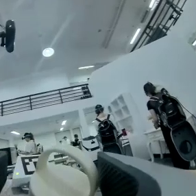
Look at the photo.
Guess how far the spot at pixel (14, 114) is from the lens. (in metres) 3.46
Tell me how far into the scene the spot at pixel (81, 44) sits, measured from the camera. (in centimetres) 572
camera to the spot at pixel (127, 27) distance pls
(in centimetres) 626
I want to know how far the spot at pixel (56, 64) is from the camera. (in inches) 233
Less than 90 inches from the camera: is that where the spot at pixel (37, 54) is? no
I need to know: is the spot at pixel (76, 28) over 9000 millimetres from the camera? no
